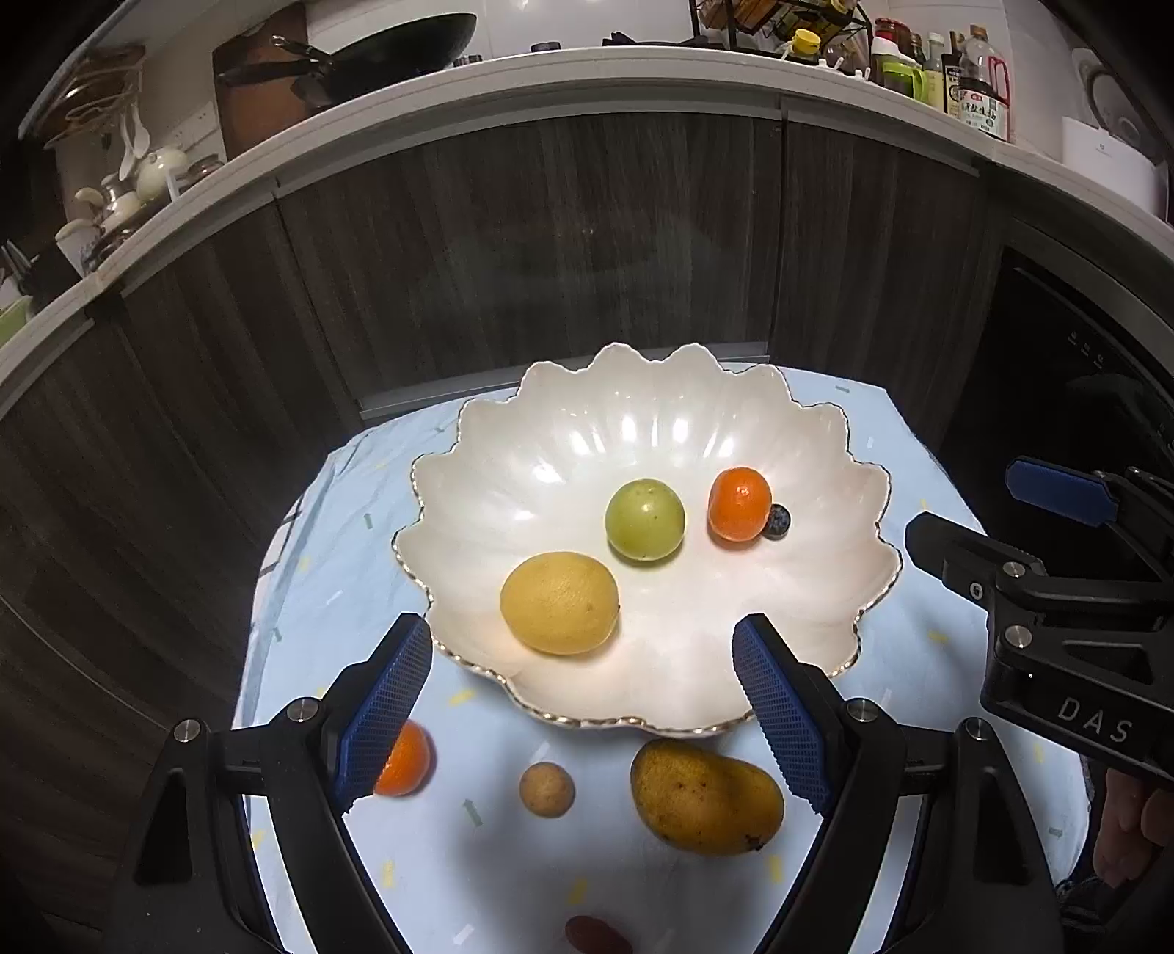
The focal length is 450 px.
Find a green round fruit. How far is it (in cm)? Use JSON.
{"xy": [644, 519], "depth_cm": 25.1}
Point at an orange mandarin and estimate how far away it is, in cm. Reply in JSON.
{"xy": [739, 505], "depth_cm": 25.1}
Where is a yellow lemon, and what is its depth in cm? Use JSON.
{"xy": [560, 604], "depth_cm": 20.6}
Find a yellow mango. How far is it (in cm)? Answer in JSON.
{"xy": [706, 797], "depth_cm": 15.4}
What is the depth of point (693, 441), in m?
0.330
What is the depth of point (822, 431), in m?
0.268
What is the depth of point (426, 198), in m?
0.389
